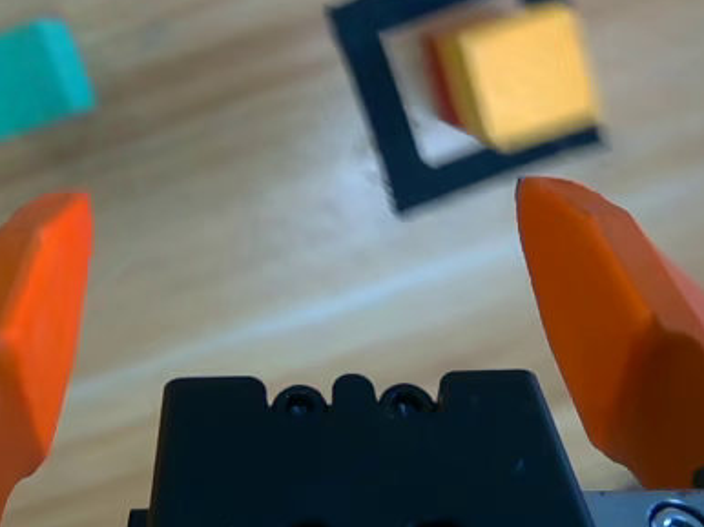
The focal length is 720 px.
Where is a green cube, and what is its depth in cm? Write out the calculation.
Pixel: (20, 81)
Opposite edges: (6, 31), (39, 127)
Apparent span = √((39 − 6)² + (127 − 31)²) = 102 px
True span ≈ 4.0 cm
Distance from the camera = focal length × true span ÷ apparent span = 720 × 4.0 ÷ 102 = 28.2 cm
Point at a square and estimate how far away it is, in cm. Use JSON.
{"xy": [372, 73], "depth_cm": 32.5}
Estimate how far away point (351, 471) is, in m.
0.068
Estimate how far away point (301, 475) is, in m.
0.068
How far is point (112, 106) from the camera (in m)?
0.330
